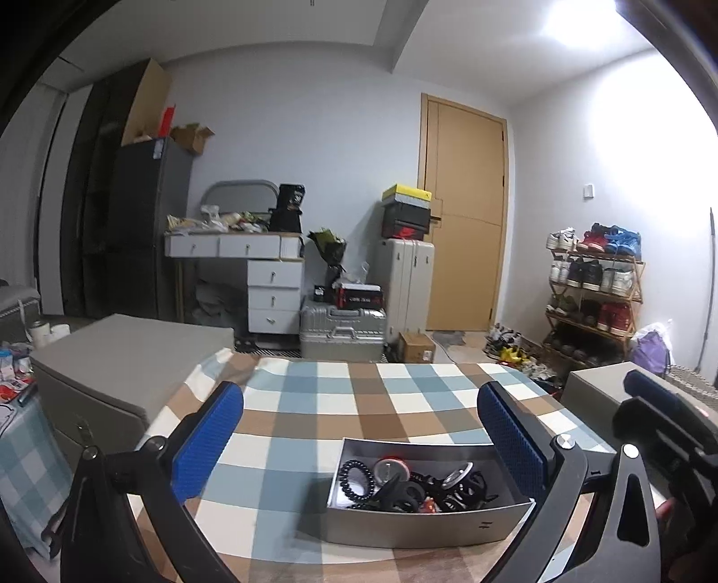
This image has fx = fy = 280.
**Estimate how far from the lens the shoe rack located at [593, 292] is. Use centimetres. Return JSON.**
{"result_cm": 113}

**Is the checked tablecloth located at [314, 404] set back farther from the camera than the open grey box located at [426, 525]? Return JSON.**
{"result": true}

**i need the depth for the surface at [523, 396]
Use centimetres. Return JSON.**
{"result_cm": 47}

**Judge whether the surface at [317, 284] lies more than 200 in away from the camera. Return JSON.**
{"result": false}

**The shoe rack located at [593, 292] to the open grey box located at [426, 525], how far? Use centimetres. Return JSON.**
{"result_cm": 160}

